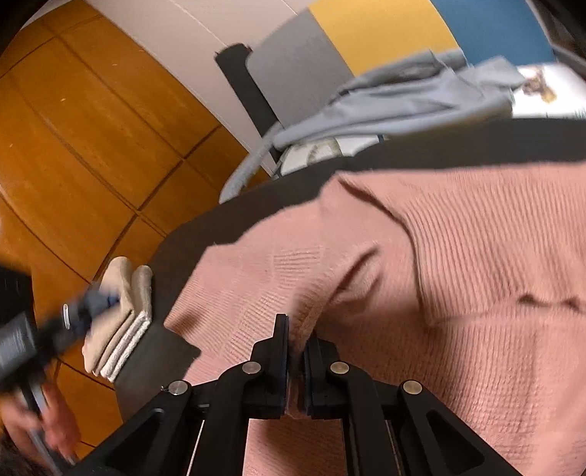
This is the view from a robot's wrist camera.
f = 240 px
Given the grey-blue garment at [400, 101] and the point at [182, 211], return the one closer to the camera.
=> The grey-blue garment at [400, 101]
I need to know which is nearer the camera, the pink knit sweater at [446, 277] or the point at [146, 116].
=> The pink knit sweater at [446, 277]
I'd like the distance from the camera to the dark table at [254, 205]. Give it in centimetres.
=> 42.5 centimetres
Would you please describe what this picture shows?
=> A black gripper is positioned at crumpled fabric on a dark surface, with further cloth items and a brown panelled surface in the background.
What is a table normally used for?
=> It is normally used to support objects while people work or eat.
Please compute the straight-line distance between the pink knit sweater at [446, 277] and the dark table at [254, 205]. Give it in centimetres.
=> 35.6 centimetres
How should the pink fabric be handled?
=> Grasp a fold and lift gently.
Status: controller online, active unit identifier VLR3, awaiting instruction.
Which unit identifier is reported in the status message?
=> VLR3
